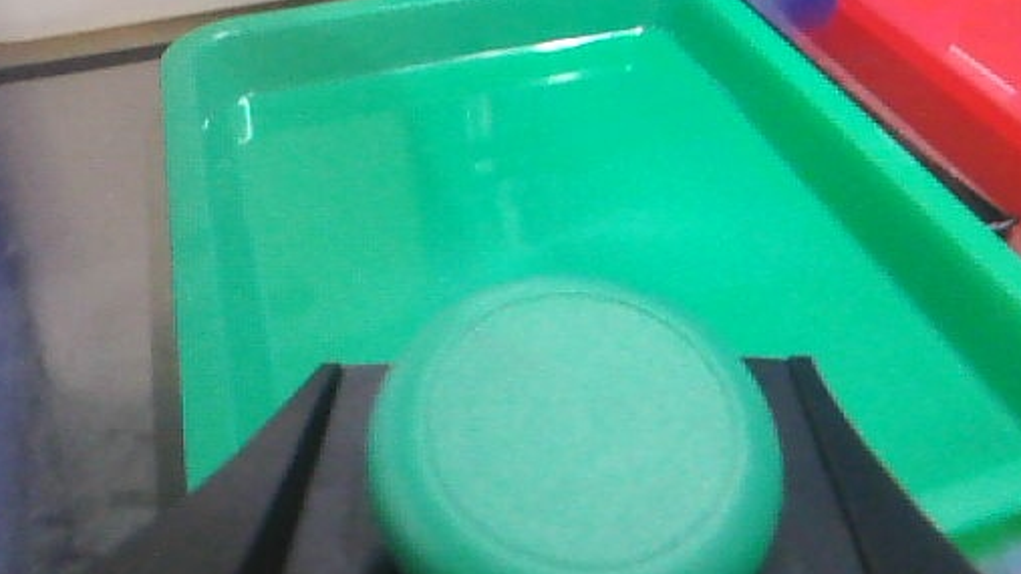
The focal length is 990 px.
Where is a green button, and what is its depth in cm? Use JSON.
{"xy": [576, 460], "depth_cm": 8.2}
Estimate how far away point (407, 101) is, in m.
0.450
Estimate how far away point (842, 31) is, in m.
0.510
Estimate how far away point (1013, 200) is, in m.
0.395
